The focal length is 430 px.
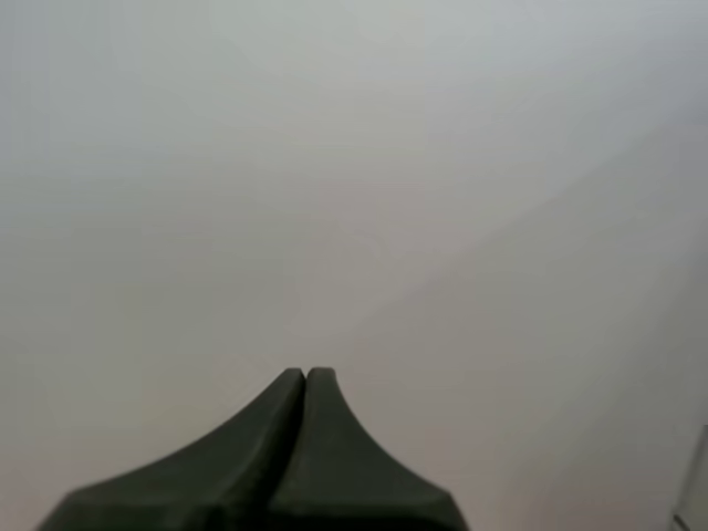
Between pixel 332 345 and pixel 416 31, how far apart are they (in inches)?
12.07

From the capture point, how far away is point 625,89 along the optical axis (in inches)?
14.18

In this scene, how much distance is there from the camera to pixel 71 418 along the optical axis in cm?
50.2

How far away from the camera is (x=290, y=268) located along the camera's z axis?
423 mm

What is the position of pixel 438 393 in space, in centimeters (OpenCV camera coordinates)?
(9.3, 14.1, 48.8)

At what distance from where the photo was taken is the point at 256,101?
1.187 feet

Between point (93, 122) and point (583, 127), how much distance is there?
42.6cm

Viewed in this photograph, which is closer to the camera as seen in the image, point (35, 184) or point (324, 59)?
point (324, 59)

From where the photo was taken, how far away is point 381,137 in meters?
0.375

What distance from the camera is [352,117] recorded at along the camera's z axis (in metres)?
0.368

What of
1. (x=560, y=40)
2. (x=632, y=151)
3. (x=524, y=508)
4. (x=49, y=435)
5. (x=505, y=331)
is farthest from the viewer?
(x=524, y=508)

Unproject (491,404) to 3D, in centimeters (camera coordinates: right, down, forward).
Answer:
(15.6, 15.6, 49.5)

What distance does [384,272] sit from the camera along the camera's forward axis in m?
0.426

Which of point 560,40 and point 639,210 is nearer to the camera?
point 560,40

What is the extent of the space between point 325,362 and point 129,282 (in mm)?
217

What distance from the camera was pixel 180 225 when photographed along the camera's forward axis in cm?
40.5

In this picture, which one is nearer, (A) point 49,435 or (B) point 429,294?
(B) point 429,294

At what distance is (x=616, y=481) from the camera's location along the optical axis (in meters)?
0.547

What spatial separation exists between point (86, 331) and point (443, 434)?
16.41 inches

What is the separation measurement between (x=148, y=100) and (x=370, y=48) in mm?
191

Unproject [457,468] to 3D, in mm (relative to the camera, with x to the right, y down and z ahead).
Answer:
(126, 250, 536)

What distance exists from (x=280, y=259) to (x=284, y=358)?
0.386ft

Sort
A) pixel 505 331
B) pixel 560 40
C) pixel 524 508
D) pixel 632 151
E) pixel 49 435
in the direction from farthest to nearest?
1. pixel 524 508
2. pixel 49 435
3. pixel 505 331
4. pixel 632 151
5. pixel 560 40
